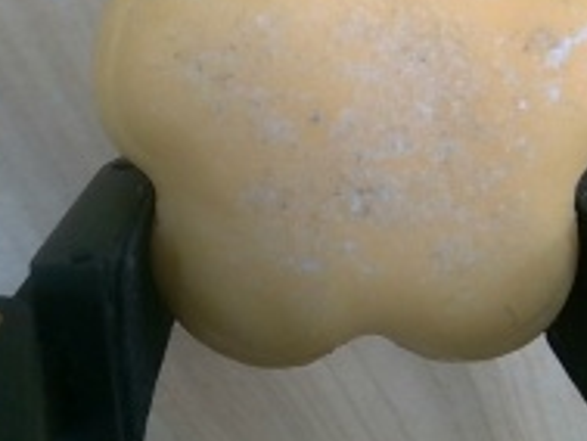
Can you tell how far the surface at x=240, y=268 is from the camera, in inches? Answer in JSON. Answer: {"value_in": 3.0}
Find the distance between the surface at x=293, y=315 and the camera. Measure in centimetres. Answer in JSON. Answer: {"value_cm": 7.6}
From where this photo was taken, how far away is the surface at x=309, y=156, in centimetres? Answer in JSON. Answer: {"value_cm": 7.1}
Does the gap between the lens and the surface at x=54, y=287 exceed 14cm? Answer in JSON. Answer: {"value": false}
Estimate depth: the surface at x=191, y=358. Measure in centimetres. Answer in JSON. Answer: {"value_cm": 13.7}
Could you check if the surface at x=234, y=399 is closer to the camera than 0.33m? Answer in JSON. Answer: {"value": true}
